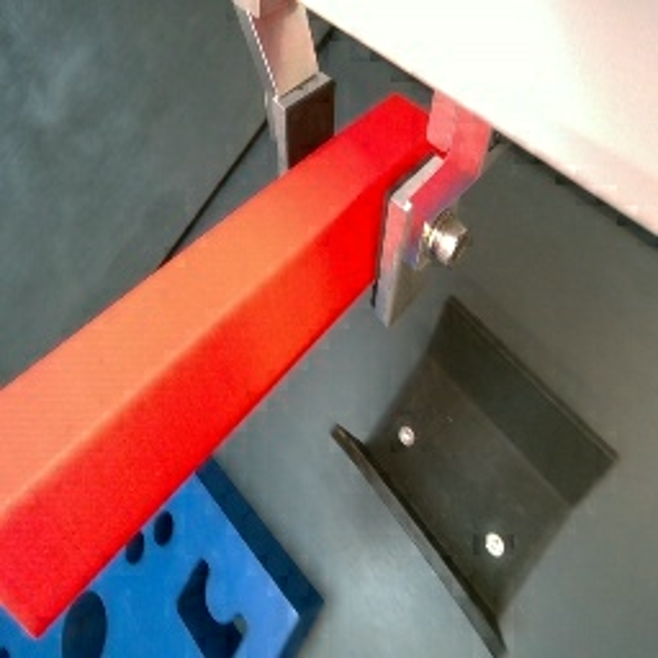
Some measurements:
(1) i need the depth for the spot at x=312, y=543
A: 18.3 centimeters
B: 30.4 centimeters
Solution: B
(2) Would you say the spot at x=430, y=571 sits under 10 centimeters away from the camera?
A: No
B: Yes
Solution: A
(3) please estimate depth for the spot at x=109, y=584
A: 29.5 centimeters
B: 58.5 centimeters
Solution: A
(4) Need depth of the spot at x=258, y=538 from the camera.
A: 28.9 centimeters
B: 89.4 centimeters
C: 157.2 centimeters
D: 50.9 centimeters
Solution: A
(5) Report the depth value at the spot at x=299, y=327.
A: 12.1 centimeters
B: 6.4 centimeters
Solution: A
